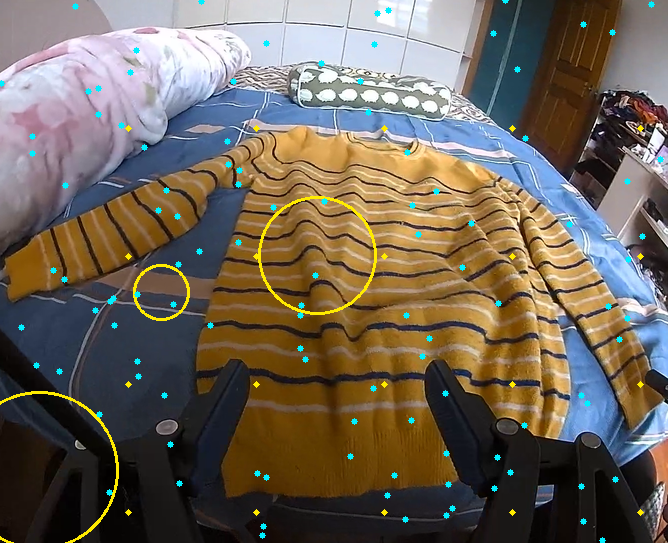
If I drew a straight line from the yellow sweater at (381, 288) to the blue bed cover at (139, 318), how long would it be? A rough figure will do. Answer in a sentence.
The 3D distance between the yellow sweater at (381, 288) and the blue bed cover at (139, 318) comes to 21 cm.
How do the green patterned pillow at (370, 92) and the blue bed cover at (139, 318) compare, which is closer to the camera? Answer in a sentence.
Comparing how far the green patterned pillow at (370, 92) and the blue bed cover at (139, 318) are from the camera, the nearer is the blue bed cover.
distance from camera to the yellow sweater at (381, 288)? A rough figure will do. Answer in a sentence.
The yellow sweater at (381, 288) has a depth from the camera of 27 cm.
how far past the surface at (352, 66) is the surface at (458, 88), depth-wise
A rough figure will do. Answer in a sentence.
The depth gap between the surface at (352, 66) and the farther surface at (458, 88) is 51 cm.
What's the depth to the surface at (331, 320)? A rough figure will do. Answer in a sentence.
The camera depth at the surface at (331, 320) is 22 cm.
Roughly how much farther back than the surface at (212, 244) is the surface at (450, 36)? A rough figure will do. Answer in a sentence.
Taking the surface at (212, 244) as the reference, the surface at (450, 36) is farther away by 131 cm.
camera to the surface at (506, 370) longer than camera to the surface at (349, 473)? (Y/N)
Y
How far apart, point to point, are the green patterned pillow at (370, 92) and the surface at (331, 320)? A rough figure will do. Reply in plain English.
Straight-line distance, the green patterned pillow at (370, 92) to the surface at (331, 320): 63 cm.
